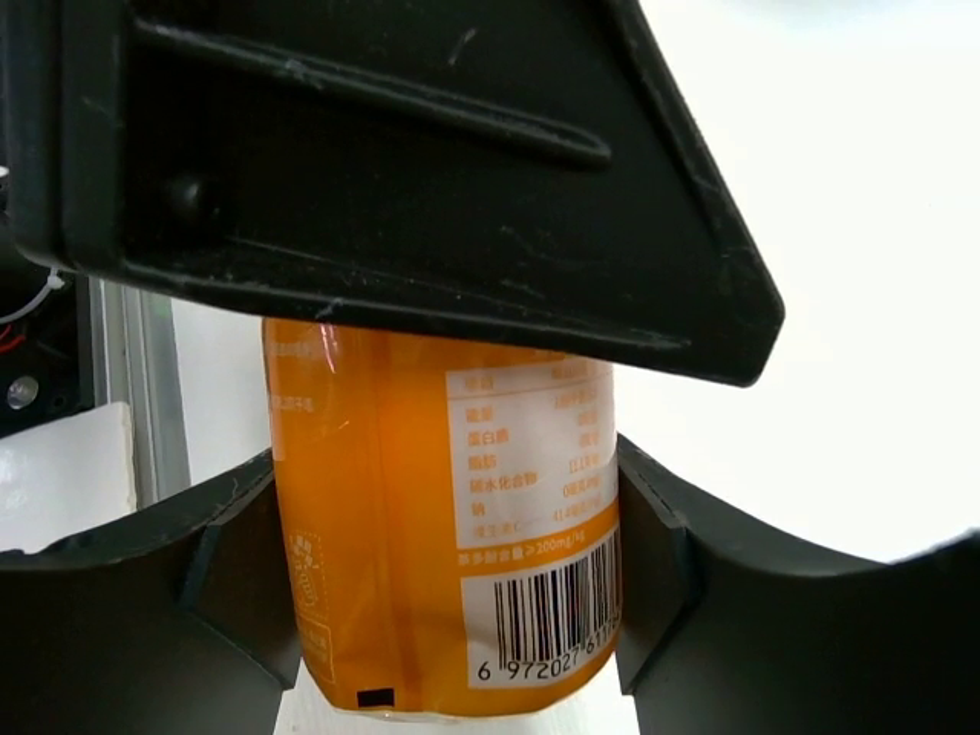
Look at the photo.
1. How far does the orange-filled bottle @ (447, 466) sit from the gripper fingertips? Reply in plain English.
Distance is 61mm.
